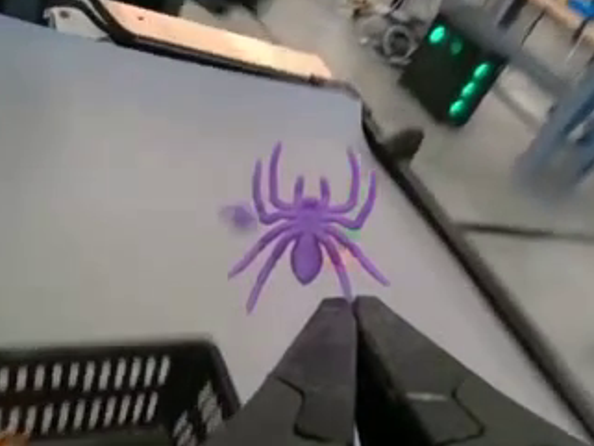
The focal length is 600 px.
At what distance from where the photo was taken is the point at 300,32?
3511 mm

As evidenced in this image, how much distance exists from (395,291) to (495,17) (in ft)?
11.837

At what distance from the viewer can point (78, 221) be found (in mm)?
379

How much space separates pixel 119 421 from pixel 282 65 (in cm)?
51.4

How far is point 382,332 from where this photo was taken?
0.089 meters

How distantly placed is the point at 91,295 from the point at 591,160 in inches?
147.18

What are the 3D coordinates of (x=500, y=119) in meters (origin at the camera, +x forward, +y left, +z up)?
(3.934, -1.317, 0.671)

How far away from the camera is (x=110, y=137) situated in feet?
1.517

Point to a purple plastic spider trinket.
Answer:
[306,235]

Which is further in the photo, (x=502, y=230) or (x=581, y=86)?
(x=581, y=86)

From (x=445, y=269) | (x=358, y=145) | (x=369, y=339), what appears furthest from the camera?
(x=358, y=145)

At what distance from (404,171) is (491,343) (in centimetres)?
21.1

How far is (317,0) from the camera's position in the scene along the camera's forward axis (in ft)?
13.913

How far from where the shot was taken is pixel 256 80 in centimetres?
66.0

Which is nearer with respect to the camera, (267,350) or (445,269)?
(267,350)

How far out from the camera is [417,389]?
0.071m

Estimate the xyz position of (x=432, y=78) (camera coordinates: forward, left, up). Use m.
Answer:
(3.452, -0.766, 0.820)

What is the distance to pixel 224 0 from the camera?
217 millimetres
